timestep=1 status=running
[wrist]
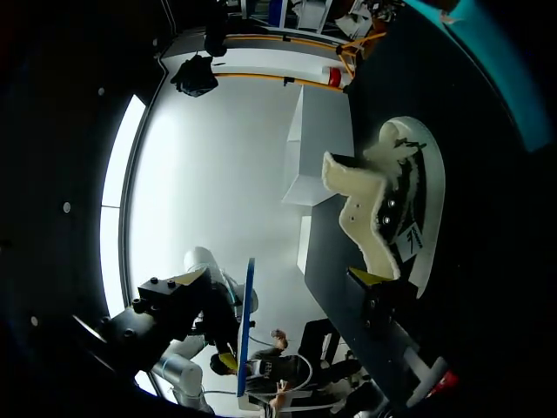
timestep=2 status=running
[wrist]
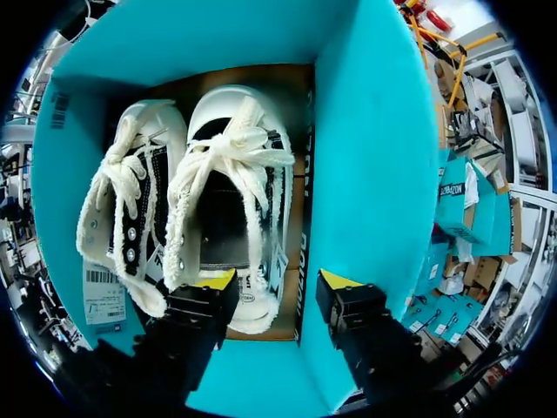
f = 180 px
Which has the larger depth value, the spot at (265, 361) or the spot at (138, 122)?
the spot at (265, 361)
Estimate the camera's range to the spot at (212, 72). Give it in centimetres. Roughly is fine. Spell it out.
seventeen centimetres
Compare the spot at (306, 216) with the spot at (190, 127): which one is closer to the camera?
the spot at (190, 127)
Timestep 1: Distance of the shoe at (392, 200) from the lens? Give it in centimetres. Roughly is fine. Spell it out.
sixteen centimetres
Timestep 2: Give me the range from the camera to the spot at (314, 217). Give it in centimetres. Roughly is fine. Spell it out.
seventeen centimetres
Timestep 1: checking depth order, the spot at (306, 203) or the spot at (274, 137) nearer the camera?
the spot at (306, 203)
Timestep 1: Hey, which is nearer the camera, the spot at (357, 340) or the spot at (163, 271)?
the spot at (357, 340)
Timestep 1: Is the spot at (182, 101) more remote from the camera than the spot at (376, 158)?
yes
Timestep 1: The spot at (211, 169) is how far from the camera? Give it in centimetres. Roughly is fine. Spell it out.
one hundred sixty-six centimetres
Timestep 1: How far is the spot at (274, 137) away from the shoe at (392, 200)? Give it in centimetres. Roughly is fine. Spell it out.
one hundred seventy-one centimetres
